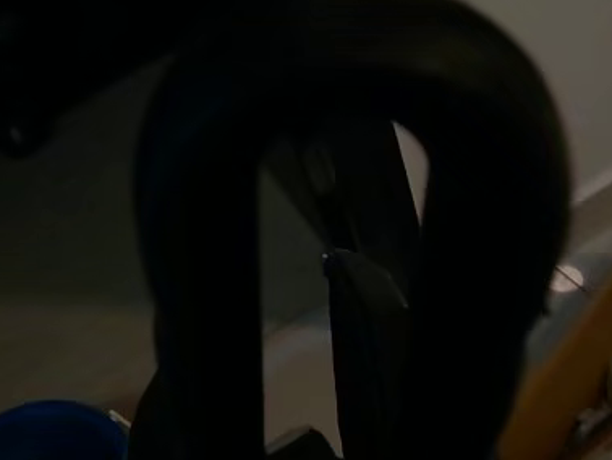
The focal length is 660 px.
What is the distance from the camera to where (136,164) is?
0.161 ft

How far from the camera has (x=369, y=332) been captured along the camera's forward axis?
90 mm

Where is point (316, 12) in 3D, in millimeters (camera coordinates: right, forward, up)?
(1, 47, 16)

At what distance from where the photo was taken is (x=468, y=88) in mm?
44

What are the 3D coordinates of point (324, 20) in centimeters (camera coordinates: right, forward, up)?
(0.1, 4.6, 1.5)

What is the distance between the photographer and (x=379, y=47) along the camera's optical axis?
44 mm

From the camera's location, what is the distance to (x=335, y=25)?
4.5 centimetres

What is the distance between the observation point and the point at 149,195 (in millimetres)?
47

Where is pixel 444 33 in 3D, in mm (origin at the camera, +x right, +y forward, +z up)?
(10, 48, 14)

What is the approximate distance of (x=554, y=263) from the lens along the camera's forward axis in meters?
0.068

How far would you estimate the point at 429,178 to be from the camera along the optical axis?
0.058 metres

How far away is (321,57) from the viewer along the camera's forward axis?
0.140ft
